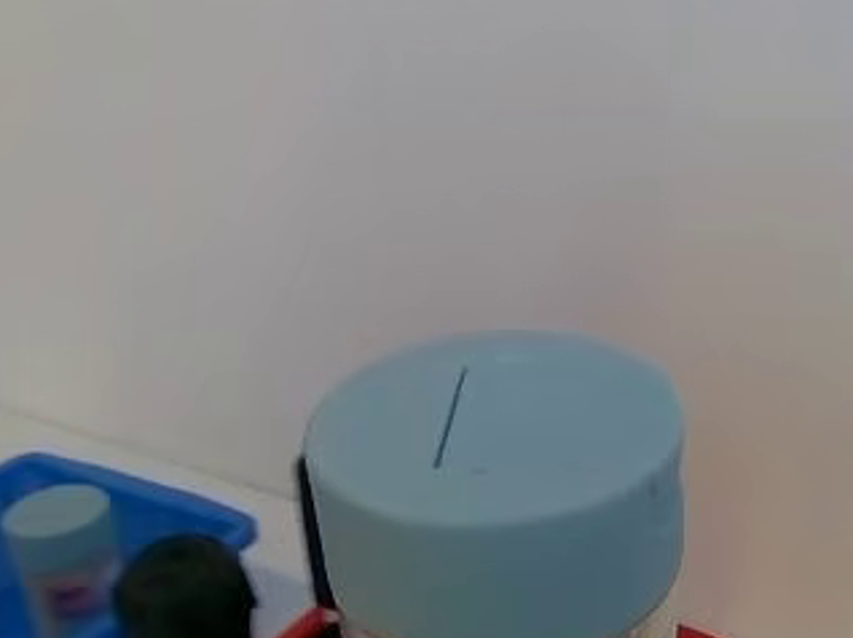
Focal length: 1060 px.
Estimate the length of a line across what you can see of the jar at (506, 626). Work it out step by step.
Actual span: about 4.1 cm
Edges: (341, 637), (665, 617)
Span in pixels = sqrt((665 - 341)^2 + (637 - 617)^2) = 325 px
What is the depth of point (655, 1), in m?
0.443
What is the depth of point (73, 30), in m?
0.625
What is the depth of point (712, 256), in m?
0.472
